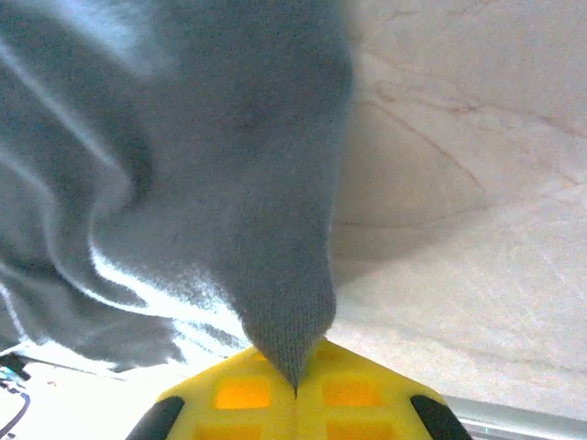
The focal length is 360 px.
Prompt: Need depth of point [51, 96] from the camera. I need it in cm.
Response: 8.5 cm

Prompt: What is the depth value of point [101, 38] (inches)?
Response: 3.0 in

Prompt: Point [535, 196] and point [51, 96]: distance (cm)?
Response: 11.2 cm

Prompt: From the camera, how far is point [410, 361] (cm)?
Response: 13.5 cm

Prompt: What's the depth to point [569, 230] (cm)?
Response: 7.9 cm

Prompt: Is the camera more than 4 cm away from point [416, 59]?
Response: yes

